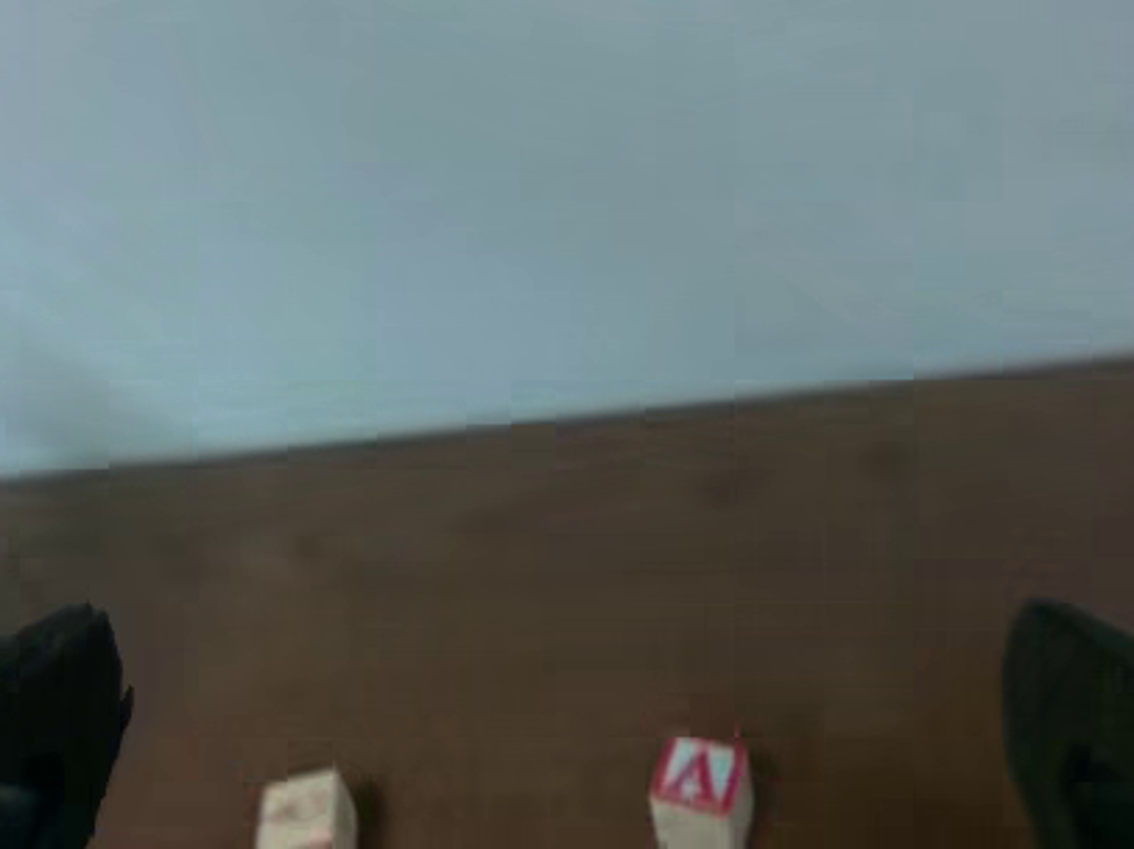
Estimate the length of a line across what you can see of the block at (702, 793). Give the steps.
Actual size ~ 3.7 cm
Opposite edges: (649, 793), (752, 793)
Size in the image = 752 - 649 = 103 px
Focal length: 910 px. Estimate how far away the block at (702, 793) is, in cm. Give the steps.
Depth = focal length * actual size / size in the image = 910 * 3.7 / 103 = 32.7 cm
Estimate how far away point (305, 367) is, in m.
0.565
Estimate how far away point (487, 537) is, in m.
0.487
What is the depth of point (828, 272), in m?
0.497
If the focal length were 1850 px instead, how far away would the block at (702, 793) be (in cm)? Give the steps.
Depth = focal length * actual size / size in the image = 1850 * 3.7 / 103 = 66.5 cm
